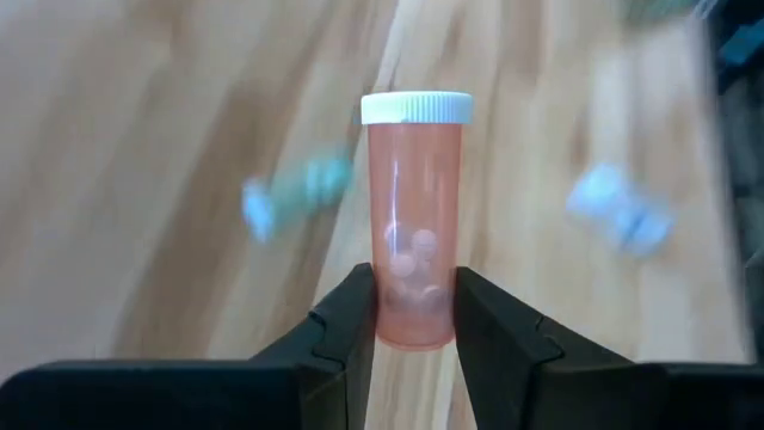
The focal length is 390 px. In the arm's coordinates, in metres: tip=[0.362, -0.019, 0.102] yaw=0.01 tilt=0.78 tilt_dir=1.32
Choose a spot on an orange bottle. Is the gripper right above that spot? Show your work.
Orange bottle: at (416, 227)
Spot straight below the gripper: (420, 285)
Error right in the image ≈ -0.008 m
Error up in the image ≈ 0.009 m
Image right, in the arm's axes = (cos(yaw), sin(yaw)) = (cos(0.01), sin(0.01)) = (1.000, 0.010)
Image up, in the arm's axes = (-sin(yaw), cos(yaw)) = (-0.010, 1.000)
Move = error right · image right + error up · image up = -0.008 · (1.000, 0.010) + 0.009 · (-0.010, 1.000) = (-0.008, 0.009) m
New position = tip + move = (0.362, -0.019) + (-0.008, 0.009) = (0.354, -0.010) m
Distance to move = √((-0.008)² + 0.009²) = 0.012 m
Lined up (within 0.02 m)? 0.012 < 0.02, so yes
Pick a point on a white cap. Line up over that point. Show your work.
White cap: at (417, 108)
Spot straight below the gripper: (420, 285)
Error right in the image ≈ -0.013 m
Error up in the image ≈ 0.031 m
Image right, in the arm's axes = (cos(yaw), sin(yaw)) = (cos(0.01), sin(0.01)) = (1.000, 0.010)
Image up, in the arm's axes = (-sin(yaw), cos(yaw)) = (-0.010, 1.000)
Move = error right · image right + error up · image up = -0.013 · (1.000, 0.010) + 0.031 · (-0.010, 1.000) = (-0.013, 0.031) m
New position = tip + move = (0.362, -0.019) + (-0.013, 0.031) = (0.349, 0.012) m
Distance to move = √((-0.013)² + 0.031²) = 0.034 m
Lined up before moving (within 0.02 m)? 0.034 ≥ 0.02, so no
